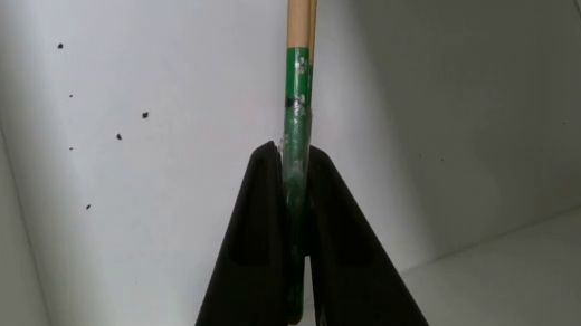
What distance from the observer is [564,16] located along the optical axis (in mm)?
250

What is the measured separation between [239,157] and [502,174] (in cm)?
16.2

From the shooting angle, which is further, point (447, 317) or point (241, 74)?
point (241, 74)

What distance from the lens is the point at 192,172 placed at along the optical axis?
0.670 ft

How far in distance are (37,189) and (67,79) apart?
0.07 m

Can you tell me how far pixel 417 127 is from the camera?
0.750 feet

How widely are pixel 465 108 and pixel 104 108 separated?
220 millimetres

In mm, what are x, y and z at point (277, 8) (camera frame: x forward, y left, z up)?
(223, 8, 95)

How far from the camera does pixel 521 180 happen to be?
0.771ft

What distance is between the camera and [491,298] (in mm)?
171

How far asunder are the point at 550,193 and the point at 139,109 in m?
0.26

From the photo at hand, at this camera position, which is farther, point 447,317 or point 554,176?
point 554,176

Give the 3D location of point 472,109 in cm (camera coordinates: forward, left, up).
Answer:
(23.6, -11.3, 3.3)

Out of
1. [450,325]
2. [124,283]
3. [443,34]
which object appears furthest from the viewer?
[443,34]

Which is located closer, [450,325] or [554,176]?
[450,325]

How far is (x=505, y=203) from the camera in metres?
0.23

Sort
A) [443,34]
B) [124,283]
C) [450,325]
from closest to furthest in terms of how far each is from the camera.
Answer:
1. [450,325]
2. [124,283]
3. [443,34]

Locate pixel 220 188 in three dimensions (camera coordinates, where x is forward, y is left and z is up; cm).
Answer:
(20.5, 4.0, -1.5)

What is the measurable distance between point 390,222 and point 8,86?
0.775 feet

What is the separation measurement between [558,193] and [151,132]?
25.2 cm

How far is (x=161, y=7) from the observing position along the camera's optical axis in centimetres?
21.2

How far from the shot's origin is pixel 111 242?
197mm

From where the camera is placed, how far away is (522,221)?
232 mm
